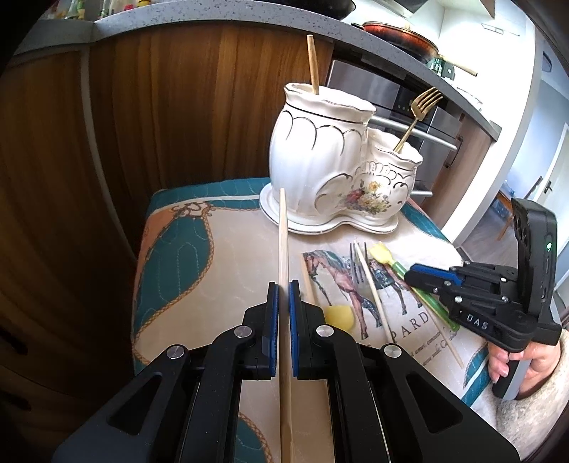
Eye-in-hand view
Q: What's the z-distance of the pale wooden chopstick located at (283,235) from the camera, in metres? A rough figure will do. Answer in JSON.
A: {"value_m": 0.14}
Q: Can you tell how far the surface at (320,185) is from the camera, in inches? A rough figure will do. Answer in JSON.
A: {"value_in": 7}
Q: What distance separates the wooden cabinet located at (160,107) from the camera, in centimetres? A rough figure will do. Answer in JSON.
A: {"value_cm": 30}
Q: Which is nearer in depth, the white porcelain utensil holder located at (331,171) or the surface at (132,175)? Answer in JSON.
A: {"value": "white porcelain utensil holder located at (331,171)"}
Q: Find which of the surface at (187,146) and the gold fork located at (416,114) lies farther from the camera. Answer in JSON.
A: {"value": "surface at (187,146)"}
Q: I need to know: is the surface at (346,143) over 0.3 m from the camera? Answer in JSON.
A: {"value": false}
